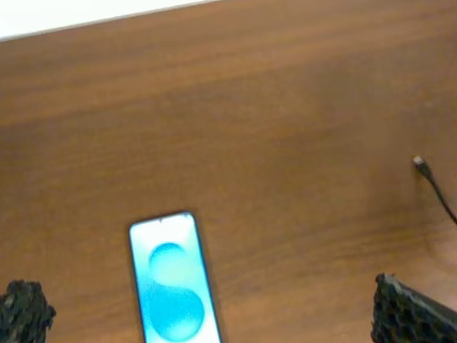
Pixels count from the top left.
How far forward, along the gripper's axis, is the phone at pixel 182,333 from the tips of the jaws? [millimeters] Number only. 172
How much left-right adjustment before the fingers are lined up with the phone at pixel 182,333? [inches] left by 1.2
